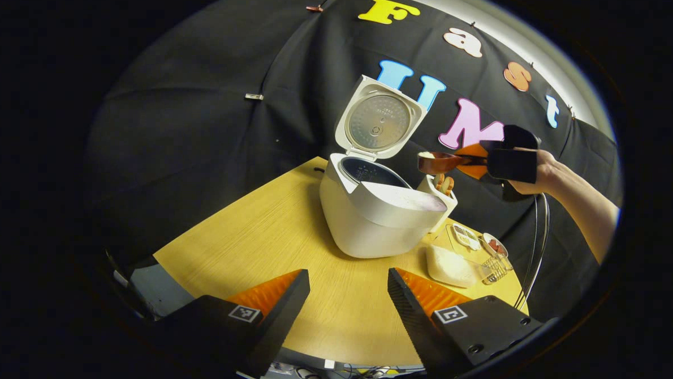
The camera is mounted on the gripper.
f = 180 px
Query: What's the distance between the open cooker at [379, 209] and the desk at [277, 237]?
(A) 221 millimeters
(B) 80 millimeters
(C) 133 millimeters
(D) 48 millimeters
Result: A
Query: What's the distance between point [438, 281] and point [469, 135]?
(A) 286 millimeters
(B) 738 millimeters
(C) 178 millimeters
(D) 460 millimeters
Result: B
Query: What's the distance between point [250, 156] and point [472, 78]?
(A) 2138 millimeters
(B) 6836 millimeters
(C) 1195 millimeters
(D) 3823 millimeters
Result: C
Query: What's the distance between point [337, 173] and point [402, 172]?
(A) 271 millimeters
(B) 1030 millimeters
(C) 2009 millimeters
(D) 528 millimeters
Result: D
